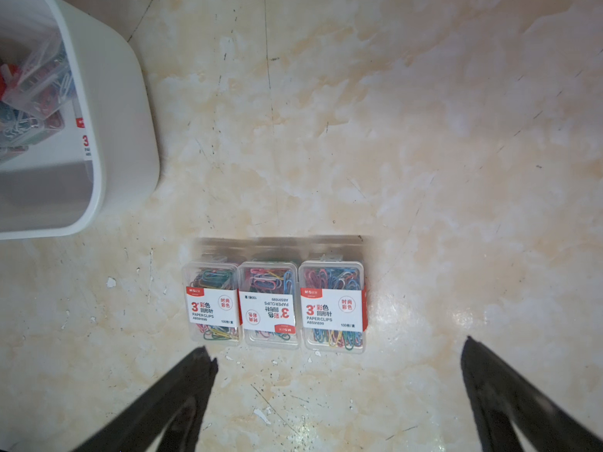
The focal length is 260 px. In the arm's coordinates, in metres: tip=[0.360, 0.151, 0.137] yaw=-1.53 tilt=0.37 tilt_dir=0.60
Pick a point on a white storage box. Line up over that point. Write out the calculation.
White storage box: pixel (41, 195)
Going straight down, the gripper lands at: (369, 255)
Offset right in the picture ≈ -0.340 m
Offset up in the picture ≈ 0.040 m
Picture right, in the arm's axes = (cos(yaw), sin(yaw)) = (cos(-1.53), sin(-1.53)) = (0.041, -0.999)
Picture up, in the arm's axes = (-sin(yaw), cos(yaw)) = (0.999, 0.041)
Move = offset right × picture right + offset up × picture up = -0.340 × (0.041, -0.999) + 0.040 × (0.999, 0.041) = (0.026, 0.341) m
Goal = tip + move = (0.360, 0.151) + (0.026, 0.341) = (0.386, 0.492) m
Length of the move = √(0.026² + 0.341²) = 0.342 m
Lined up already (within 0.02 m)? 0.342 ≥ 0.02, so no
